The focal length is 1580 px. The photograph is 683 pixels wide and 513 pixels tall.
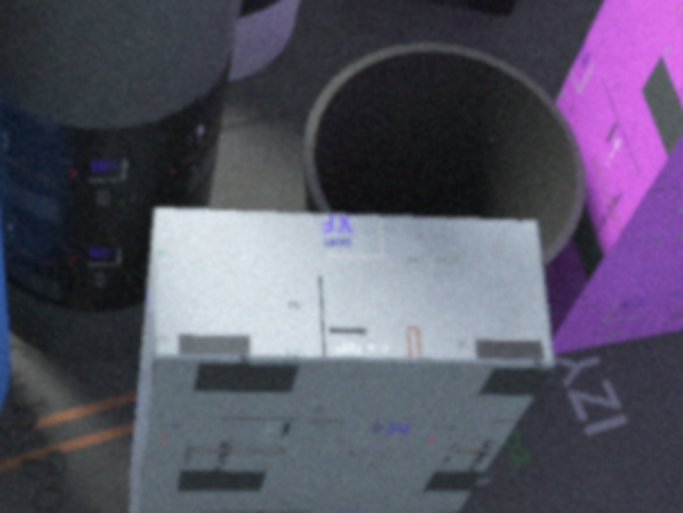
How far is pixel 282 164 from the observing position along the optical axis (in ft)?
1.968

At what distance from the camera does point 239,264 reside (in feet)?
1.211

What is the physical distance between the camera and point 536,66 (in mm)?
640

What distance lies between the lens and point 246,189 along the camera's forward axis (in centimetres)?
59.2

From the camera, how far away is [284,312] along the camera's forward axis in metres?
0.365

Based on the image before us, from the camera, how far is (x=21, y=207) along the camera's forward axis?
1.526 feet
